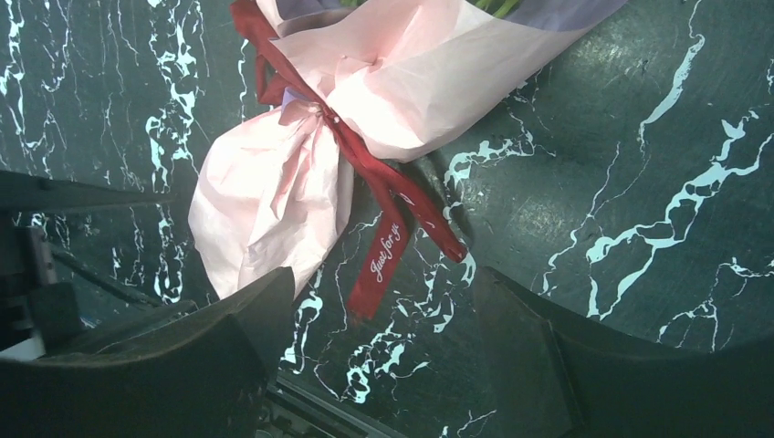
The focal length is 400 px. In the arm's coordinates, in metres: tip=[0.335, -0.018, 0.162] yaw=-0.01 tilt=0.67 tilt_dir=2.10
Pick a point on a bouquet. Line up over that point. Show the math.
Bouquet: pixel (369, 100)
Spot straight below the gripper: (451, 188)
Error right in the picture ≈ -0.034 m
Error up in the picture ≈ 0.060 m
Picture right, in the arm's axes = (cos(yaw), sin(yaw)) = (cos(-0.01), sin(-0.01)) = (1.000, -0.010)
Picture up, in the arm's axes = (-sin(yaw), cos(yaw)) = (0.010, 1.000)
Move = error right × picture right + error up × picture up = -0.034 × (1.000, -0.010) + 0.060 × (0.010, 1.000) = (-0.033, 0.060) m
New position = tip + move = (0.335, -0.018) + (-0.033, 0.060) = (0.302, 0.042) m
Length of the move = √((-0.033)² + 0.060²) = 0.068 m
Lined up before the move (within 0.02 m)? 0.068 ≥ 0.02, so no
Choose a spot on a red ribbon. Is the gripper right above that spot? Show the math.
Red ribbon: pixel (388, 182)
Spot straight below the gripper: (451, 188)
Error right in the picture ≈ -0.038 m
Error up in the picture ≈ 0.007 m
Picture right, in the arm's axes = (cos(yaw), sin(yaw)) = (cos(-0.01), sin(-0.01)) = (1.000, -0.010)
Picture up, in the arm's axes = (-sin(yaw), cos(yaw)) = (0.010, 1.000)
Move = error right × picture right + error up × picture up = -0.038 × (1.000, -0.010) + 0.007 × (0.010, 1.000) = (-0.038, 0.007) m
New position = tip + move = (0.335, -0.018) + (-0.038, 0.007) = (0.297, -0.011) m
Length of the move = √((-0.038)² + 0.007²) = 0.039 m
Lined up (within 0.02 m)? 0.039 ≥ 0.02, so no
